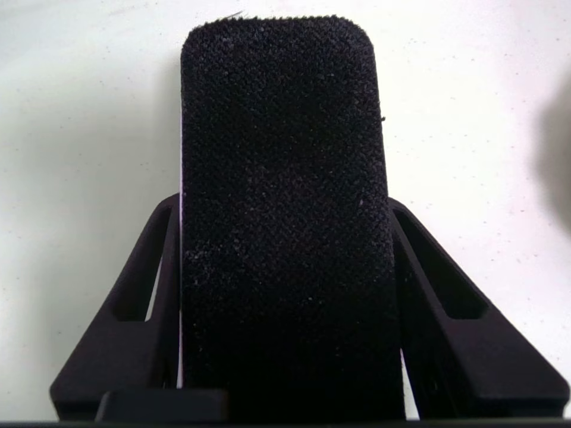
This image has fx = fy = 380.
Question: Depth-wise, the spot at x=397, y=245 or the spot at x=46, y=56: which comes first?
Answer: the spot at x=397, y=245

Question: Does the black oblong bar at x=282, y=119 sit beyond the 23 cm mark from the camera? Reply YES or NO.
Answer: NO

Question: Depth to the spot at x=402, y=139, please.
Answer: 13.8 cm

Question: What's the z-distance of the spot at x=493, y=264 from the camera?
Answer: 13.2 cm

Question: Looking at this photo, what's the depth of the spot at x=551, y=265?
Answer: 13.3 cm

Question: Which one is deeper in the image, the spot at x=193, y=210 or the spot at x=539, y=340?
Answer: the spot at x=539, y=340

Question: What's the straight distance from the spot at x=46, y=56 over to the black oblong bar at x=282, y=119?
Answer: 10.0 cm

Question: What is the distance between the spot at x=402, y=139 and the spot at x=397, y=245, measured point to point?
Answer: 4.6 cm

